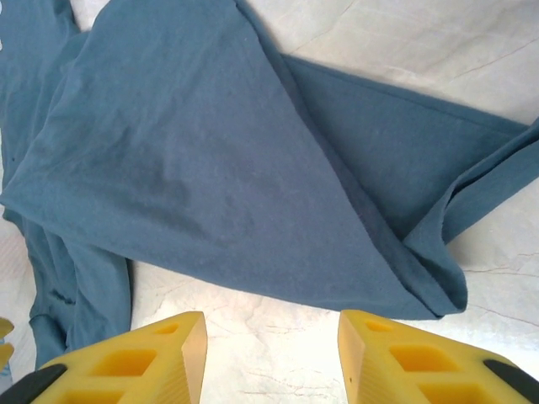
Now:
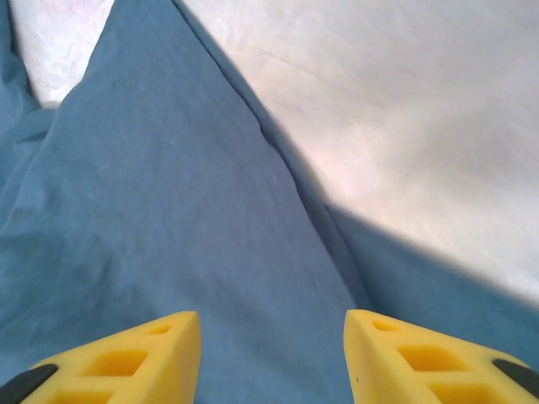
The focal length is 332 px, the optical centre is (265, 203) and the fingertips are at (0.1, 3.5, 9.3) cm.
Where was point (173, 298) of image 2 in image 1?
[175, 144]
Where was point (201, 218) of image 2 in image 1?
[196, 85]
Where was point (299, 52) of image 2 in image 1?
out of view
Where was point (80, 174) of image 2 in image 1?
[109, 67]
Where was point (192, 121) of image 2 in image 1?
[191, 12]
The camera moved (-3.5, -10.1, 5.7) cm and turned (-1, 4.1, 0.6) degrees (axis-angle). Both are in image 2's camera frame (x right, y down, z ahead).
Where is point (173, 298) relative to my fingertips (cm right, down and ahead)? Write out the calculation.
In image 1: (175, 144)
Lens distortion: small
Corrected for the turn = (175, 144) rotated by (1, -4.1, -0.6) degrees = (148, 138)
Disparity in y = 138 - 298 = -160 px
Pixels from centre = 138 - 203 = -65 px
Depth = (focal length * move down - pixels from centre * move ahead) / disparity = (332 * (-10.1) - (-65) * 5.7) / (-160) = (-3353.2 - (-370.5)) / (-160) = -2982.7 / (-160) = 18.6 cm
Right of the camera = (x - centre x) * depth / focal length = (173 - 265) * 18.6 / 332 = -5.2 cm
Down from the camera = (y - centre y) * depth / focal length = (298 - 203) * 18.6 / 332 = 5.3 cm
From the fingertips = (right, down, depth) - fingertips = (-5.2, 5.3, 18.6) - (0.1, 3.5, 9.3) = (-5.3, 1.8, 9.3) cm
If I closed now, would that point be between the fingertips? no
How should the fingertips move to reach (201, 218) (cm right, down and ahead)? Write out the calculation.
In image 1: (196, 85)
Lens distortion: small
Corrected for the turn = (196, 85) rotated by (1, -4.1, -0.6) degrees = (169, 77)
Disparity in y = 77 - 218 = -141 px
Pixels from centre = 77 - 203 = -126 px
Depth = (focal length * move down - pixels from centre * move ahead) / disparity = (332 * (-10.1) - (-126) * 5.7) / (-141) = (-3353.2 - (-718.2)) / (-141) = -2635 / (-141) = 18.7 cm
Right of the camera = (x - centre x) * depth / focal length = (201 - 265) * 18.7 / 332 = -3.6 cm
Down from the camera = (y - centre y) * depth / focal length = (218 - 203) * 18.7 / 332 = 0.8 cm
From the fingertips = (right, down, depth) - fingertips = (-3.6, 0.8, 18.7) - (0.1, 3.5, 9.3) = (-3.7, -2.7, 9.4) cm
If I closed now, would that point be between the fingertips? no
